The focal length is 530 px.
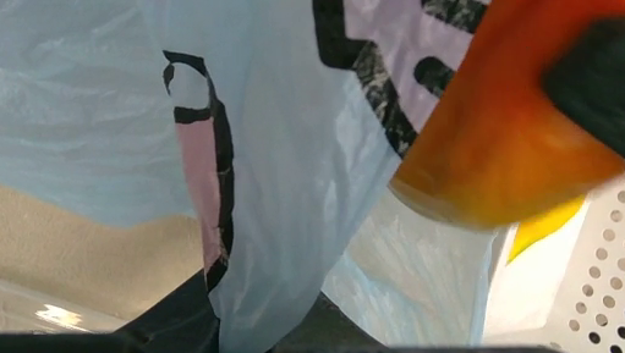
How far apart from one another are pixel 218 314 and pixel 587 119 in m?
0.06

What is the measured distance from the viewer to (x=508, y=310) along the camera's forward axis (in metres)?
0.39

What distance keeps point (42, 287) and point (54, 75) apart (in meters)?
0.09

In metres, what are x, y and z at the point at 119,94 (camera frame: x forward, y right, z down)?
(0.195, -0.074, -0.031)

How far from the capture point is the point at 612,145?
0.07 meters

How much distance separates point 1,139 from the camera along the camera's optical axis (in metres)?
0.18

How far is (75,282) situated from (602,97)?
214mm

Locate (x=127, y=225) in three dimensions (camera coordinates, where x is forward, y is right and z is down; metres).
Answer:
(0.224, -0.080, 0.021)

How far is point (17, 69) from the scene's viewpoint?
0.18 meters

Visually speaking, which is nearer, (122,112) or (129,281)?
(122,112)

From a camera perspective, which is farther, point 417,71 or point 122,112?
point 122,112

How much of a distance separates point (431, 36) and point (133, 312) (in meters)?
0.22

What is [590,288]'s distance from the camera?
0.39 meters

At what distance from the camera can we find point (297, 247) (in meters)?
0.08

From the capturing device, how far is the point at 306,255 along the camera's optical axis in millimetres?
81

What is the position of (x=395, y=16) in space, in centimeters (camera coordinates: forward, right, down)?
(6.4, 1.0, -2.0)

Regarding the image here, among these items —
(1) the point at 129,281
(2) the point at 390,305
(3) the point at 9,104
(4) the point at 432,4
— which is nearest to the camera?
(4) the point at 432,4

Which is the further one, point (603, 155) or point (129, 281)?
point (129, 281)

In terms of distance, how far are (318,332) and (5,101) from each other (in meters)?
0.16

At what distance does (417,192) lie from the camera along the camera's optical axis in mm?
102

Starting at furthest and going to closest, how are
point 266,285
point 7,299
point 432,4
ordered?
1. point 7,299
2. point 266,285
3. point 432,4

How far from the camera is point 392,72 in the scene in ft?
0.22

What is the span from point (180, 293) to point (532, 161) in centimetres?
6.2
